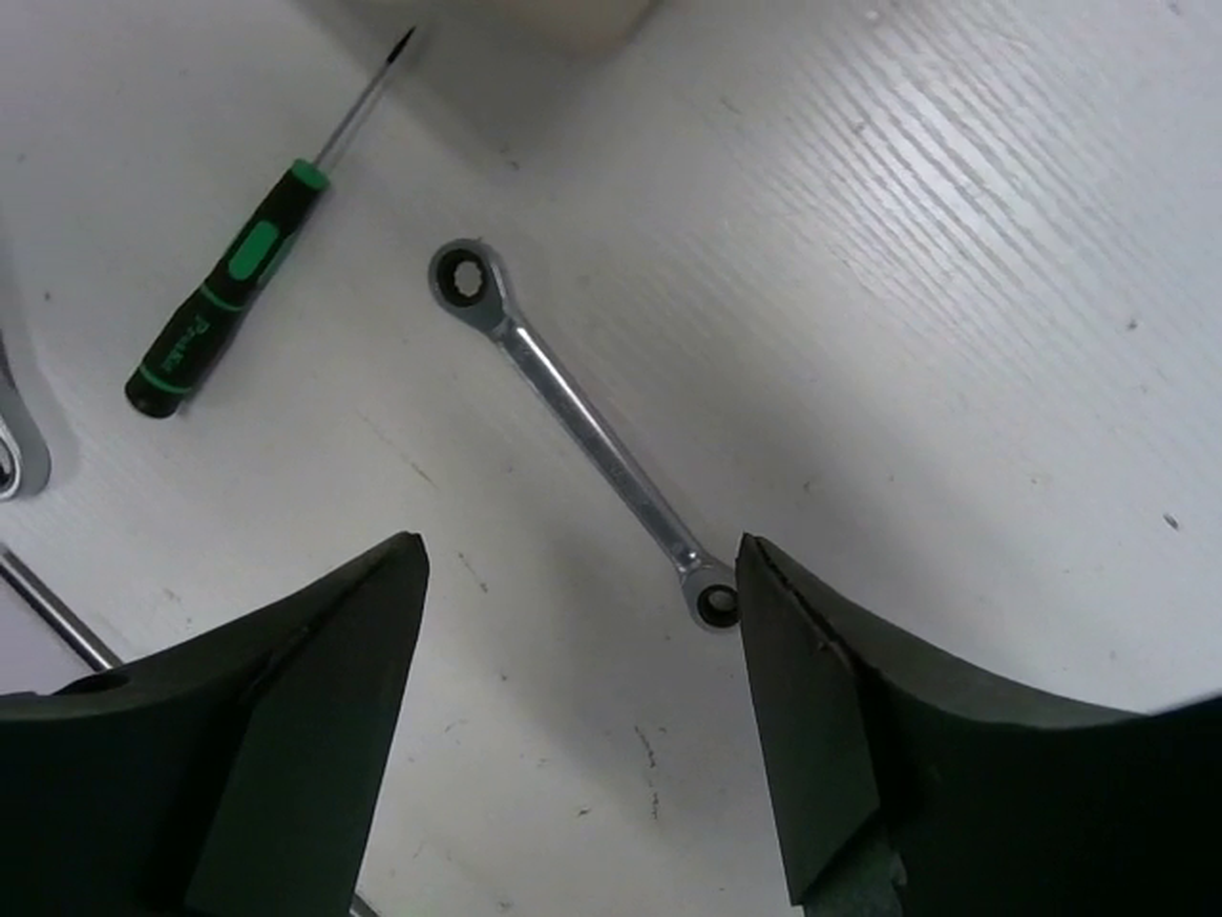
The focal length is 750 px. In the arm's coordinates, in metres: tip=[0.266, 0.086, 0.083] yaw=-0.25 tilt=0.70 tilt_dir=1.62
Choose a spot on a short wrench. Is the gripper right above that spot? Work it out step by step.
Short wrench: pixel (581, 428)
Going straight down, the gripper lands at: (650, 473)
Offset right in the picture ≈ -0.021 m
Offset up in the picture ≈ 0.012 m
Picture right, in the arm's axes = (cos(yaw), sin(yaw)) = (cos(-0.25), sin(-0.25)) = (0.969, -0.247)
Picture up, in the arm's axes = (-sin(yaw), cos(yaw)) = (0.247, 0.969)
Move = offset right · picture right + offset up · picture up = -0.021 · (0.969, -0.247) + 0.012 · (0.247, 0.969) = (-0.017, 0.017) m
New position = tip + move = (0.266, 0.086) + (-0.017, 0.017) = (0.249, 0.103) m
Distance to move = √((-0.017)² + 0.017²) = 0.024 m
Lined up (within 0.02 m)? 0.024 ≥ 0.02, so no
